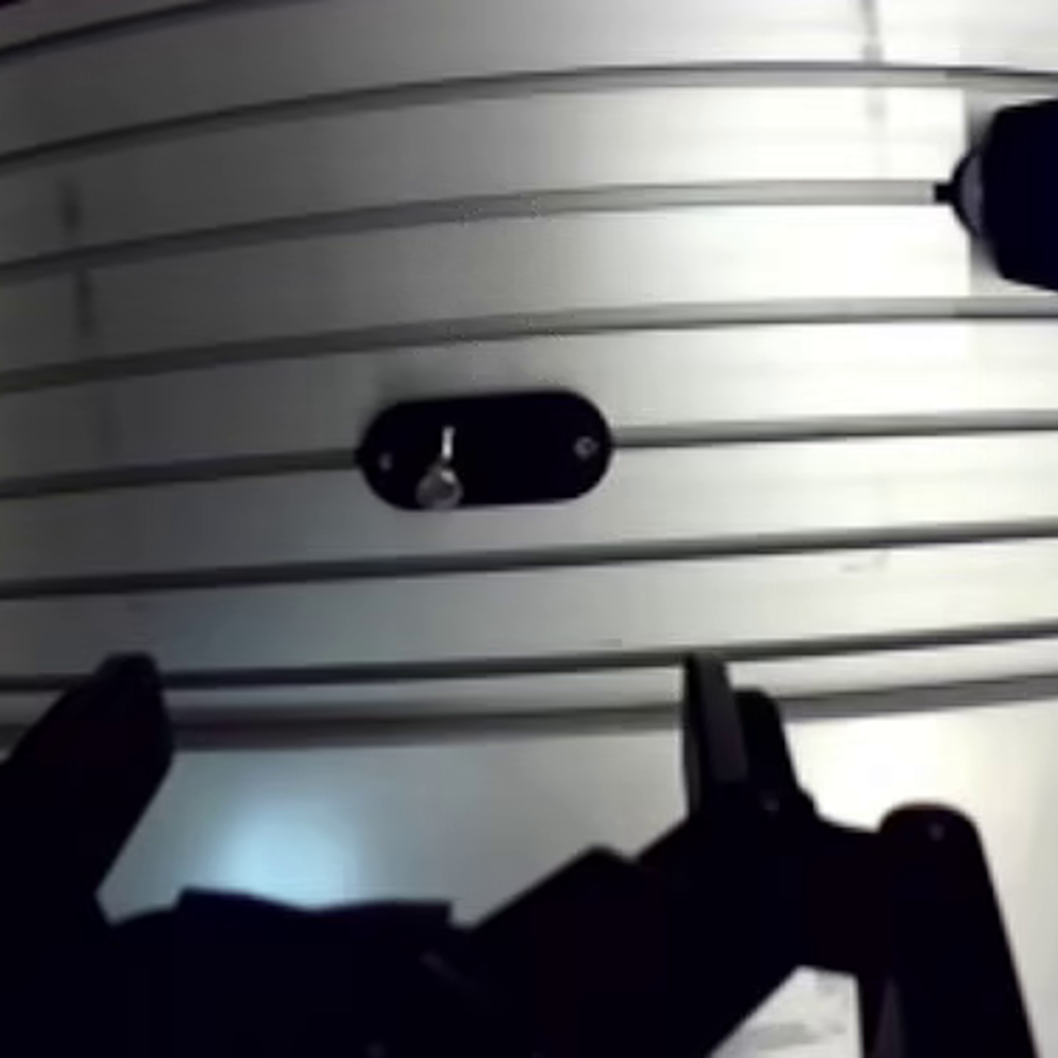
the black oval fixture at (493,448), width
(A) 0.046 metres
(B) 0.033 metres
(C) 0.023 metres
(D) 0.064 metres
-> A
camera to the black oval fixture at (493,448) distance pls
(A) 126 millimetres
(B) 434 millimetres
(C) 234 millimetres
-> B
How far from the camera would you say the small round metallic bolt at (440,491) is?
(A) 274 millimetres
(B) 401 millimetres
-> B
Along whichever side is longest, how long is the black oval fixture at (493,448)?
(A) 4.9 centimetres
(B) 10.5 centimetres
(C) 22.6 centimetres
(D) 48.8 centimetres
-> B
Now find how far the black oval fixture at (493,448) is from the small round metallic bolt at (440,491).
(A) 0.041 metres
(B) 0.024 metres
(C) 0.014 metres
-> A
